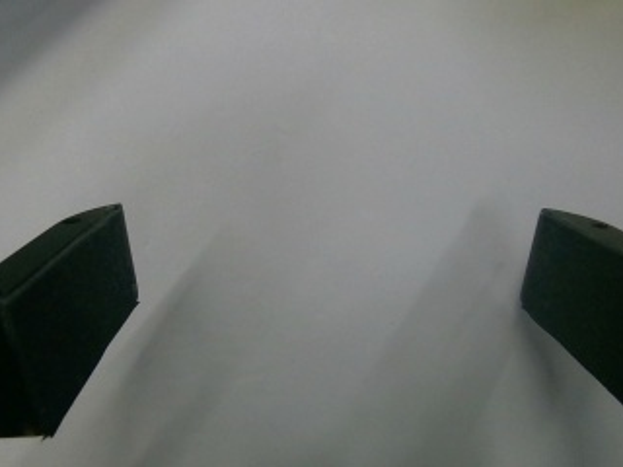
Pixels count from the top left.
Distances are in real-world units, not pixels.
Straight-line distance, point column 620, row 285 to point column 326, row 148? About 3 inches apart.
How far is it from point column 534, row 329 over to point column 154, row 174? That's roughly 4 inches.
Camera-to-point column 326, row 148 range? Estimated at 5 inches.
